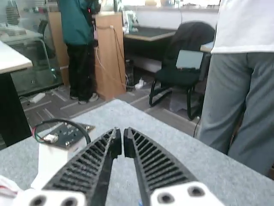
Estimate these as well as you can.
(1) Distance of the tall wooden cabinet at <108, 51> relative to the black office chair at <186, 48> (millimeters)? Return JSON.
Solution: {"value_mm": 699}
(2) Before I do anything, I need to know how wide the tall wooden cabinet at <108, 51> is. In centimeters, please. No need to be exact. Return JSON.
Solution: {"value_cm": 28}
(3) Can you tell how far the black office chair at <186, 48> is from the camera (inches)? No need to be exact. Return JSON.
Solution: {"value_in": 64}
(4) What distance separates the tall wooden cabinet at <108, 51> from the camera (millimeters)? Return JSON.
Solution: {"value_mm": 1794}
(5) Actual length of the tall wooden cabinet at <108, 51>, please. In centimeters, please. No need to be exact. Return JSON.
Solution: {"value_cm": 80}
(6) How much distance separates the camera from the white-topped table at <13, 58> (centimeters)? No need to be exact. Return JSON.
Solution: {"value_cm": 113}
